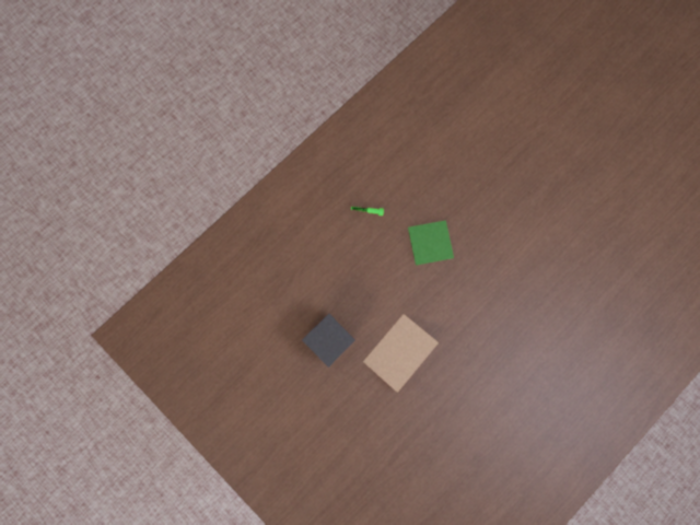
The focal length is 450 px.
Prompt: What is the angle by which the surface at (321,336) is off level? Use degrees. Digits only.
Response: 0

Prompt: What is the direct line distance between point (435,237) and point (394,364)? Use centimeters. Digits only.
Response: 17.4

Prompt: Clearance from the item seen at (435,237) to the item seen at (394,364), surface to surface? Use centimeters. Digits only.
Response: 6.6

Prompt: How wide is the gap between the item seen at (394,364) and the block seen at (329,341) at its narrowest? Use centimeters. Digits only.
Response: 2.8

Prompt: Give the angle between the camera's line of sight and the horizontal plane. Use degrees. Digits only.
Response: 83

